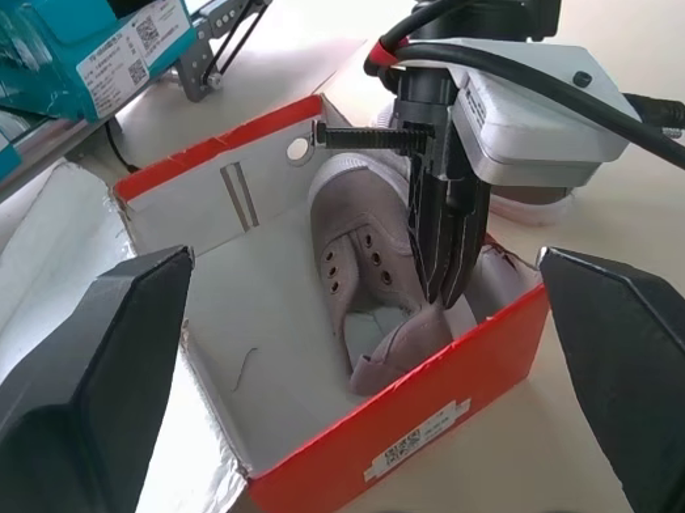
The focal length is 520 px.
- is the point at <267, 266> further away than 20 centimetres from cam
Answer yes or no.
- yes
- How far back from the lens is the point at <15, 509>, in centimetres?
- 6.1 centimetres
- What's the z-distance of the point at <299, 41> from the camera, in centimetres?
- 50.0 centimetres
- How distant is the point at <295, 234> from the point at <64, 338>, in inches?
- 10.5 inches
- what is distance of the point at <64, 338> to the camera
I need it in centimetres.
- 6.8 centimetres
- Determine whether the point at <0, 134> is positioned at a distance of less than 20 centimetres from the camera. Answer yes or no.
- no
